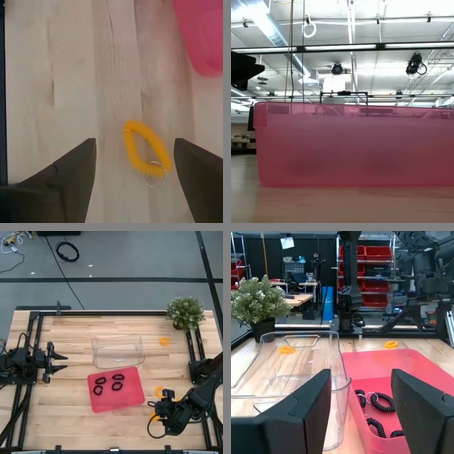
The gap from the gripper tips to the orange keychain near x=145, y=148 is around 9.6 cm.
